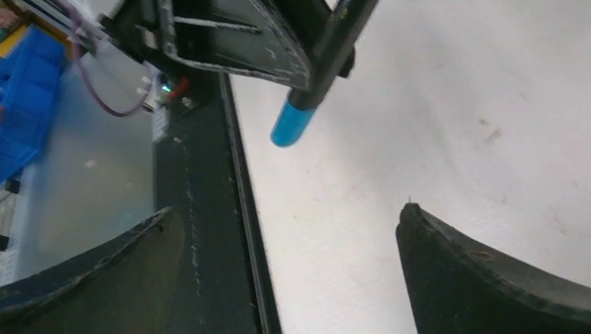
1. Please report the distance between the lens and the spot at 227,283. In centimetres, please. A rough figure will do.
Its depth is about 44 cm.
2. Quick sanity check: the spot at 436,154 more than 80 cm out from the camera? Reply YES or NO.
NO.
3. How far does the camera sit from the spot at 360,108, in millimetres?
Approximately 437 mm.
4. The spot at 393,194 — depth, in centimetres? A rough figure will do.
Close to 38 cm.
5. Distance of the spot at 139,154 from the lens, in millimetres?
The camera is 654 mm from the spot at 139,154.
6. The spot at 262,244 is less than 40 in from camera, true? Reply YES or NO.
YES.
